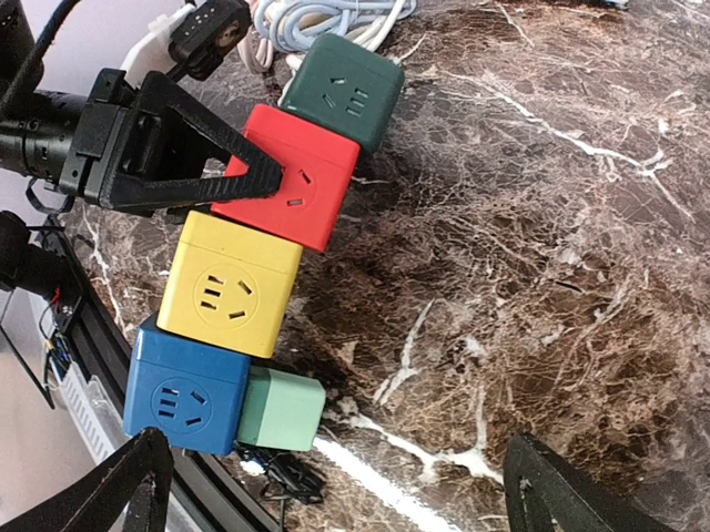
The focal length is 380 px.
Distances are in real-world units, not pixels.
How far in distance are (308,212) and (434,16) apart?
0.969ft

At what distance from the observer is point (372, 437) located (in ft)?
0.70

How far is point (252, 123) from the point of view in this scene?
17.1 cm

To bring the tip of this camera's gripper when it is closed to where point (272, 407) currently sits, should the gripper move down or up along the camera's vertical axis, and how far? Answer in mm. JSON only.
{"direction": "down", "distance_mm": 22}

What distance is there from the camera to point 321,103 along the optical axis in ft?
0.60

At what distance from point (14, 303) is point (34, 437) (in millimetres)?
285

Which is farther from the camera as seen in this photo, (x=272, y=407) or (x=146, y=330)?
(x=272, y=407)

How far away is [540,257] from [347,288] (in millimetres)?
127

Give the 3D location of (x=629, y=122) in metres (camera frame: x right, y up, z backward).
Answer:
(0.208, 0.106, -0.211)

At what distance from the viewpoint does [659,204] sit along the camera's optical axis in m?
0.19

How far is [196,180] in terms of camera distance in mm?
154

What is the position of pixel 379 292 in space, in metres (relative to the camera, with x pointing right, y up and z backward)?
(0.023, -0.016, -0.246)

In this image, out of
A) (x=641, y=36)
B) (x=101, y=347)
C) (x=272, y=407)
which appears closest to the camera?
(x=272, y=407)

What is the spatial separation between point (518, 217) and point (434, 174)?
69 millimetres

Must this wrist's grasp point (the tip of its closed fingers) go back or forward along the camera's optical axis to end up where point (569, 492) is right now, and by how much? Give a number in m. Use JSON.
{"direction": "back", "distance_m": 0.032}

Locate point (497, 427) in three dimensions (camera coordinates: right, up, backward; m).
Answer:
(0.085, -0.089, -0.187)

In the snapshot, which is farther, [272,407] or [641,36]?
[641,36]

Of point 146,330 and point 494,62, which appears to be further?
point 494,62

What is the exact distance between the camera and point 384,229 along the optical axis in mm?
261

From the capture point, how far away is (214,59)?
20.9cm

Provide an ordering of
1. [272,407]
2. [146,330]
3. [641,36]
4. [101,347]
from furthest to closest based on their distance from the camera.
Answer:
[101,347] → [641,36] → [272,407] → [146,330]

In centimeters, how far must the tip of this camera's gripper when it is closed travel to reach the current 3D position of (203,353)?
10.0

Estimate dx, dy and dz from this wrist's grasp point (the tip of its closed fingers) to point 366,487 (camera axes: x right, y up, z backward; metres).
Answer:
(0.013, -0.080, -0.109)

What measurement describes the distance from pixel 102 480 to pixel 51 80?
0.68 metres

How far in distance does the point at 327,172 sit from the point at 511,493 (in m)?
0.15

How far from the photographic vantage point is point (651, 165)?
195mm

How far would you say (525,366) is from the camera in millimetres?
193
